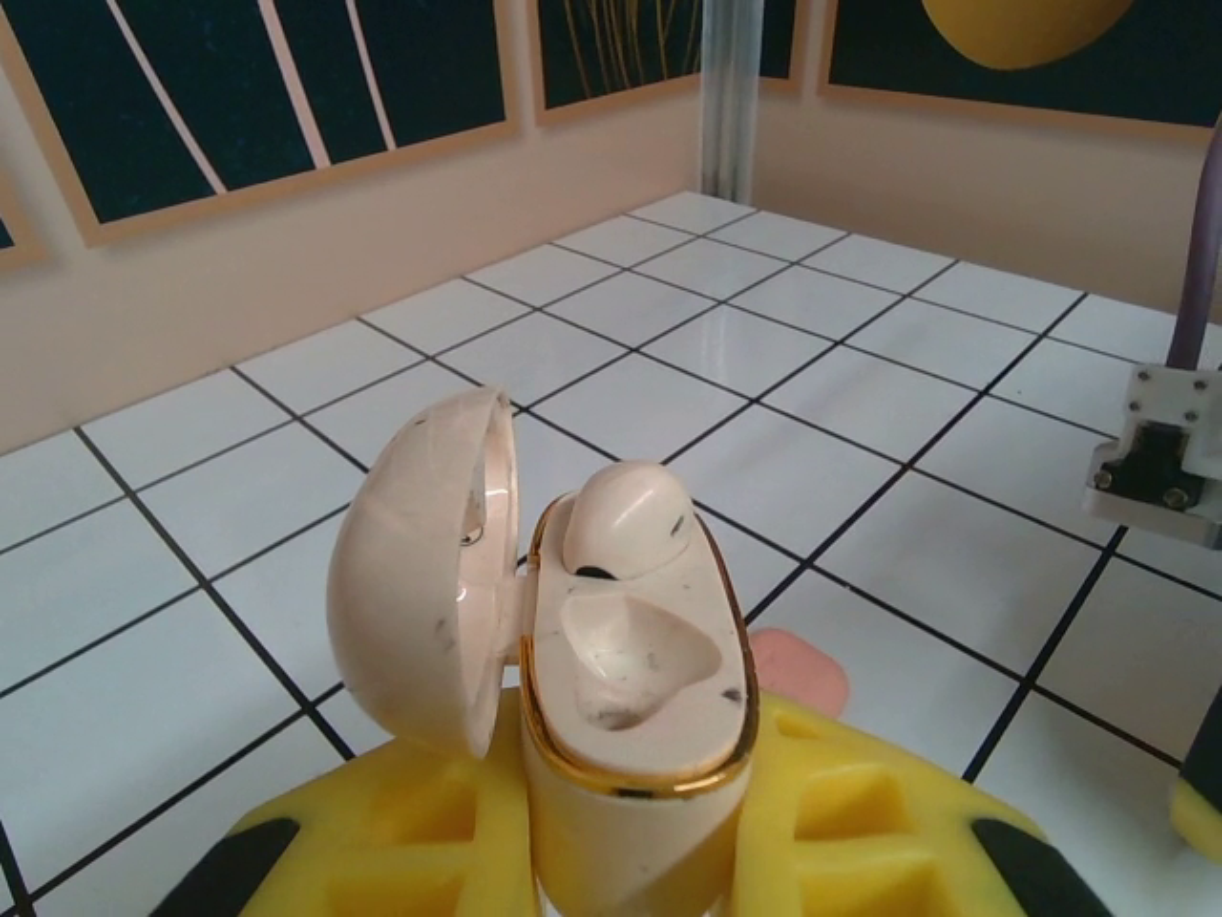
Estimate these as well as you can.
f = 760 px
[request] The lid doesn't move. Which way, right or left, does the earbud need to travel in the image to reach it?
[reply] Left.
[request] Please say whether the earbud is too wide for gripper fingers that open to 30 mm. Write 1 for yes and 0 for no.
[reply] 0
